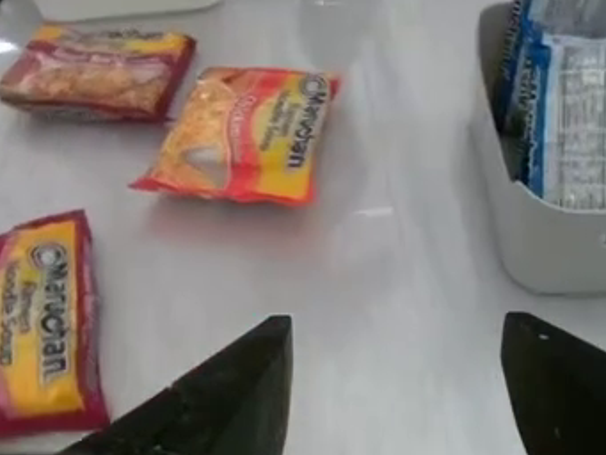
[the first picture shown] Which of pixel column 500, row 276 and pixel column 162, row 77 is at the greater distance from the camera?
Pixel column 162, row 77

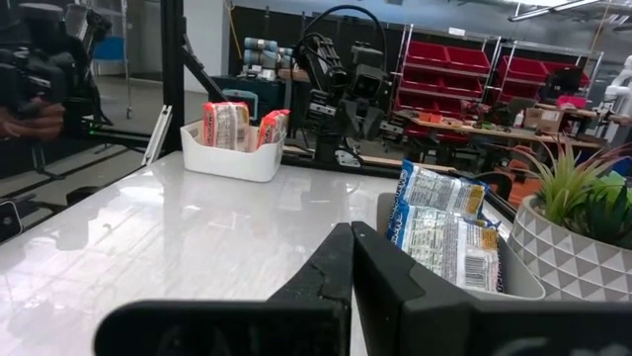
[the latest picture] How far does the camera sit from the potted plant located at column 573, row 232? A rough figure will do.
285 mm

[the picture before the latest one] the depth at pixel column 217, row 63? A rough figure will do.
516 mm

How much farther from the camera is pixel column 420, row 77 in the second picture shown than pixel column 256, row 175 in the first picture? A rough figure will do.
3604 mm

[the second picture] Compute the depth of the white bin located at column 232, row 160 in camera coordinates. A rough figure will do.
609 mm

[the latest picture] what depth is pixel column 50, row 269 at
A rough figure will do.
324 mm

